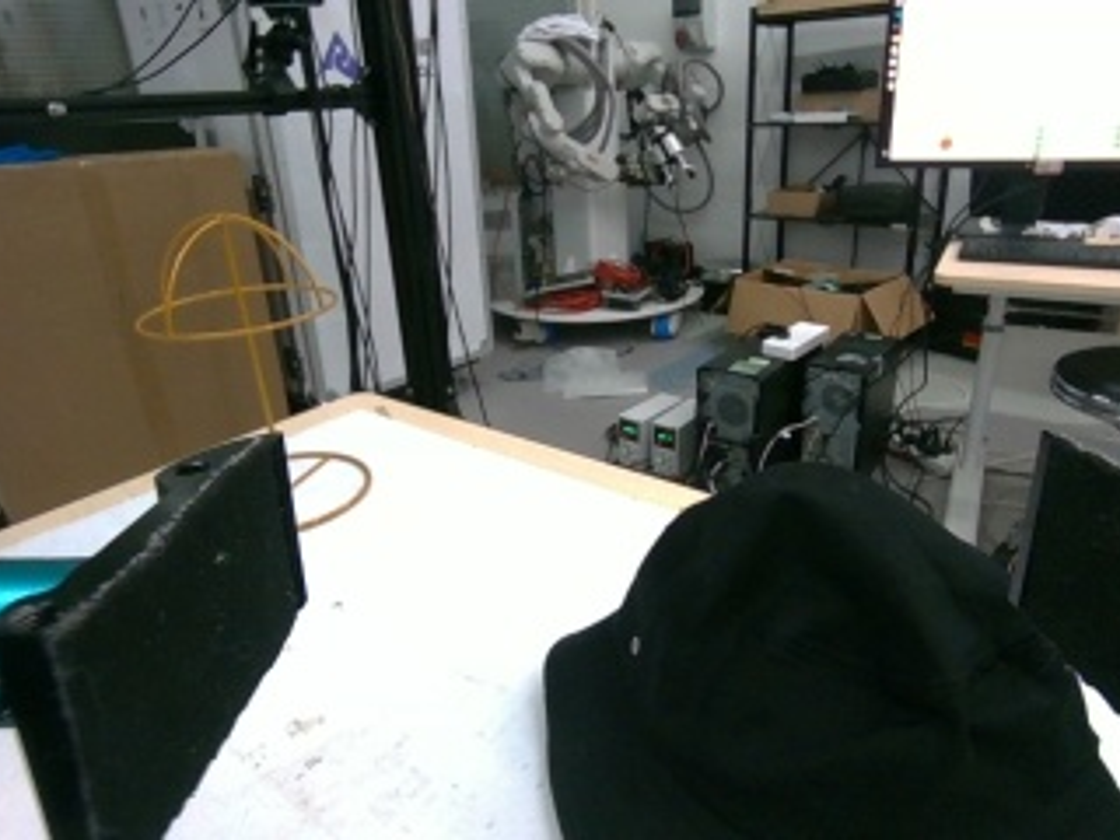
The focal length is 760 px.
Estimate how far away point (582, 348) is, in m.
3.09
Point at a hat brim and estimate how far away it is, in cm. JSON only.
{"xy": [621, 796], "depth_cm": 35.1}
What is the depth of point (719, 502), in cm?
35.2
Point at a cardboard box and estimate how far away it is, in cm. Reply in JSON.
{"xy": [848, 299], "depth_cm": 258.5}
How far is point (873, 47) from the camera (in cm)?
294.0
